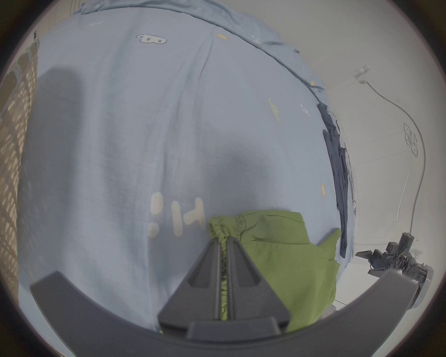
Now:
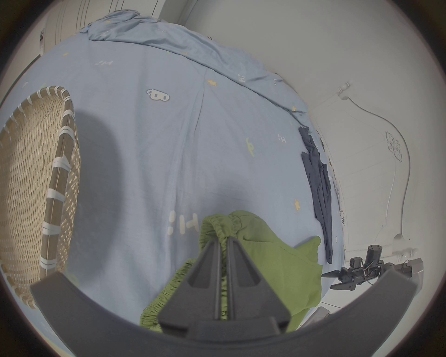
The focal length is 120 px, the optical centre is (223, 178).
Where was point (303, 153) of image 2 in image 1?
[325, 132]
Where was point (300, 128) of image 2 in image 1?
[318, 105]
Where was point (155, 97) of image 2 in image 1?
[147, 40]
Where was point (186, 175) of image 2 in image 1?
[183, 132]
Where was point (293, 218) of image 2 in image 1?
[320, 206]
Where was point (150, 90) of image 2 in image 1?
[142, 35]
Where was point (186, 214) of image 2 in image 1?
[183, 200]
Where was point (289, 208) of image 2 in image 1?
[317, 193]
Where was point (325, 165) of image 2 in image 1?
[344, 149]
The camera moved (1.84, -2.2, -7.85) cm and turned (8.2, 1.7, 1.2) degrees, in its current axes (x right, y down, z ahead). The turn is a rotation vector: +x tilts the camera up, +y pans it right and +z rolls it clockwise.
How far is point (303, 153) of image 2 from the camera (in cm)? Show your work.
Same point in image 1: (325, 132)
Lens distortion: too large to triangulate
Depth ≈ 47.4 cm
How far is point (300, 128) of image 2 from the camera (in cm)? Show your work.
Same point in image 1: (318, 105)
Lens distortion: too large to triangulate
Depth ≈ 57.5 cm
